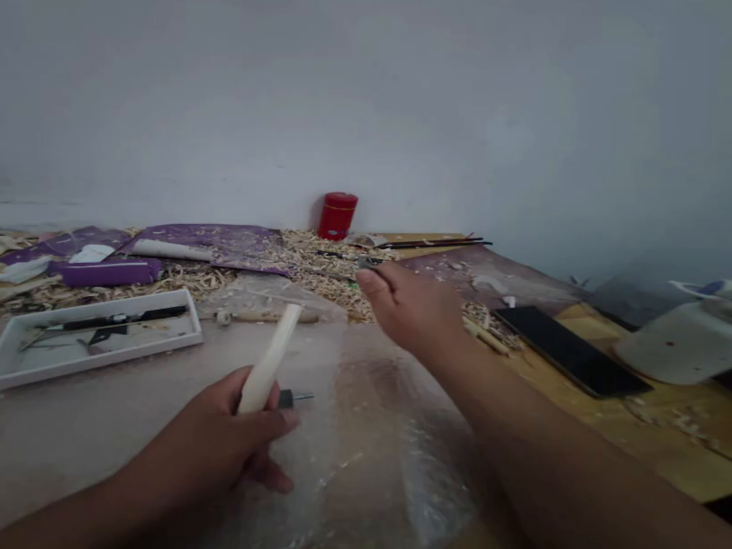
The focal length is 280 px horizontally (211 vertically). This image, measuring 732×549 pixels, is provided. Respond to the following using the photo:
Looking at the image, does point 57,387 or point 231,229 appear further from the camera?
point 231,229

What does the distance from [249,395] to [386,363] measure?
184 mm

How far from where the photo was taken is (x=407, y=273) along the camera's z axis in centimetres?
24.9

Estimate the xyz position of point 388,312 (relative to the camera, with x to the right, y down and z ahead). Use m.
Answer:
(0.015, 0.040, 0.237)

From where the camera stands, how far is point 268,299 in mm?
382

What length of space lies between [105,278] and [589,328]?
712 mm

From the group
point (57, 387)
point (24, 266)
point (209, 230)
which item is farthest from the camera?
point (209, 230)

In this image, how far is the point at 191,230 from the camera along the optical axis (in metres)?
0.498

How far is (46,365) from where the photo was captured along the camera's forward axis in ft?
0.700

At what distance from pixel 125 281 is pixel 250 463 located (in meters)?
0.324

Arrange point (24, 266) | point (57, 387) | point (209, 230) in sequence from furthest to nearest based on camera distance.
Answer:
point (209, 230)
point (24, 266)
point (57, 387)

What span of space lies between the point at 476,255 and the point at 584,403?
384 millimetres

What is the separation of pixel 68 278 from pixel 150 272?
0.098 meters

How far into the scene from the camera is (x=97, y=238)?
16.63 inches

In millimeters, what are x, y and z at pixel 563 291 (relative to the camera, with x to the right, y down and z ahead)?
(342, 39, 598)

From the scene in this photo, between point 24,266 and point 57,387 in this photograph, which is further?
point 24,266

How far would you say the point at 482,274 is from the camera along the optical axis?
23.45 inches

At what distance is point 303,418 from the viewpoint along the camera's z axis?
0.830 ft

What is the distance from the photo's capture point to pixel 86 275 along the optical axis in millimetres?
292

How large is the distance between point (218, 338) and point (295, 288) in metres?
0.145

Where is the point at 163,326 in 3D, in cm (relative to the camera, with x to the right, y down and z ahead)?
(-23.6, 8.3, 29.2)

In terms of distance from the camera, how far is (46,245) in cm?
36.5
